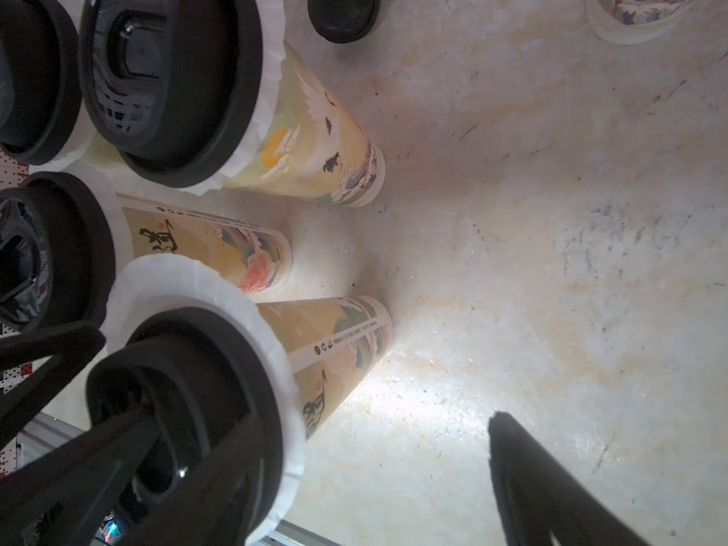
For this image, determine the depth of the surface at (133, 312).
0.142 m
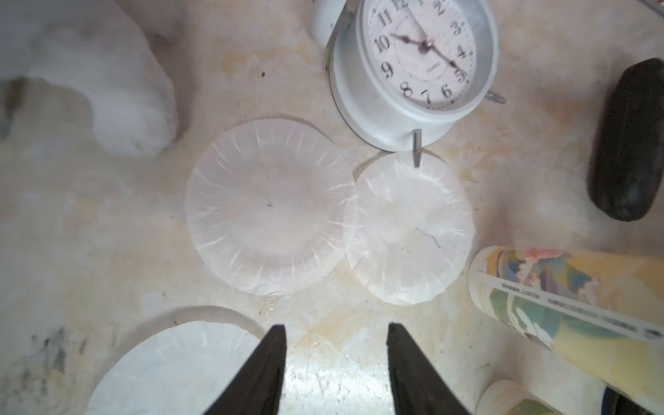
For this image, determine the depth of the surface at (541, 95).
0.241 m
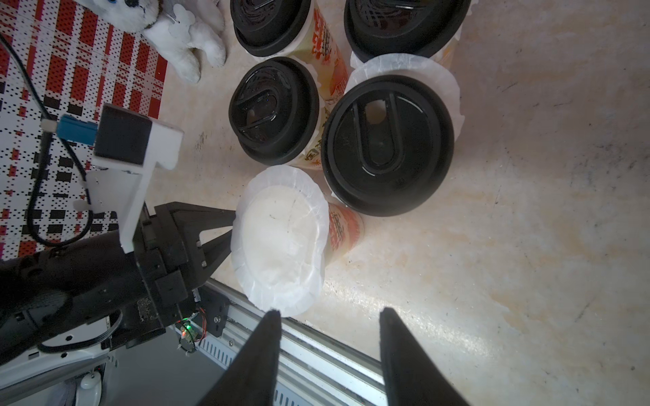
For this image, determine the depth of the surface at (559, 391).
0.243 m
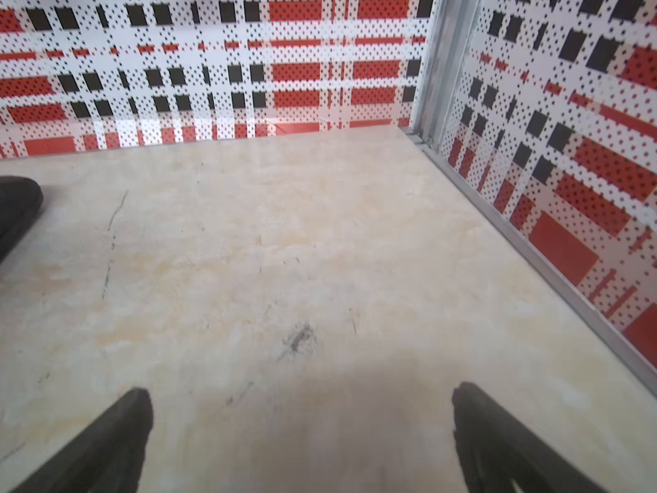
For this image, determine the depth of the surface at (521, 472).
0.073 m
